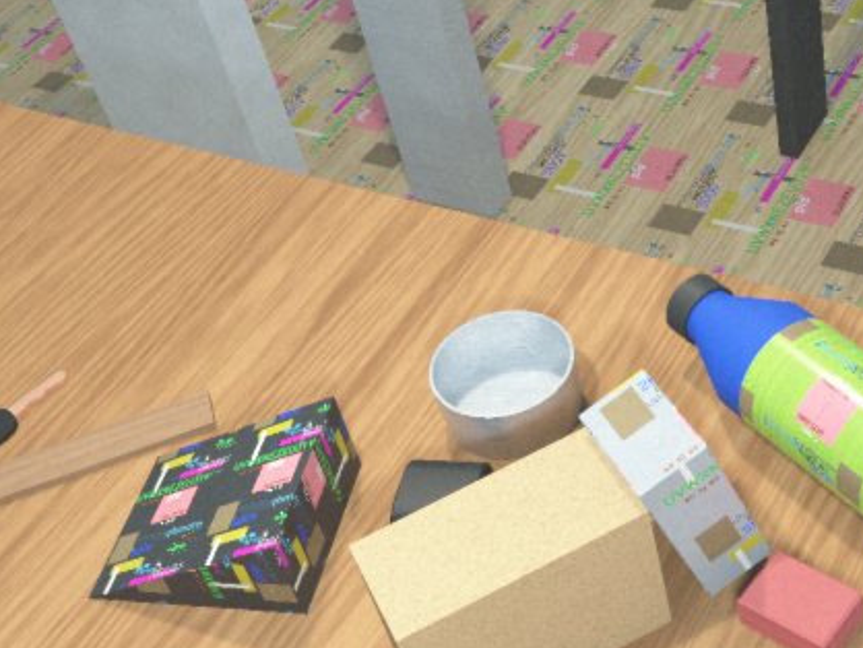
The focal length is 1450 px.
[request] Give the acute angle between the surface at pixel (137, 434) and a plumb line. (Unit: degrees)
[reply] 90
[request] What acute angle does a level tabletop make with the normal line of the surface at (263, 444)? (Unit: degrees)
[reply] 66
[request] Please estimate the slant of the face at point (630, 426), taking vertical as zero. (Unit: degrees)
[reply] 75
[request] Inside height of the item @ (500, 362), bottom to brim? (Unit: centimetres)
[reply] 3
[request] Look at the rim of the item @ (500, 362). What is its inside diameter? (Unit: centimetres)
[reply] 6
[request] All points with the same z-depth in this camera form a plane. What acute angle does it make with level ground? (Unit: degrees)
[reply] 48
